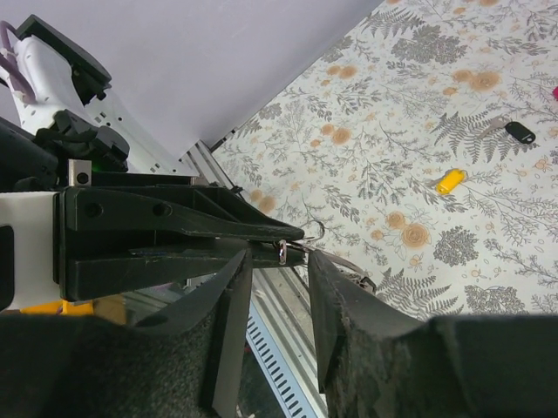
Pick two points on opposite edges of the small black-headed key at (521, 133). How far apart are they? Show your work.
Actual size ≈ 4.5 cm
Edges: (507, 123), (532, 141)
Size in pixels = √((532 - 507)² + (141 - 123)²) = 31 px
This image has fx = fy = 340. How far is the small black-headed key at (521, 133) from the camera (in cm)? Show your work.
Depth = focal length × actual size / size in pixels = 340 × 4.5 / 31 = 49.4 cm
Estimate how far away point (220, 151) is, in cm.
83.6
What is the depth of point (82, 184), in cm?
17.9
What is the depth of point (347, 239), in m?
0.570
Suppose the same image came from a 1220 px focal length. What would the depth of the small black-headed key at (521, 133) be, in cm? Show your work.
Depth = focal length × actual size / size in pixels = 1220 × 4.5 / 31 = 177.1 cm
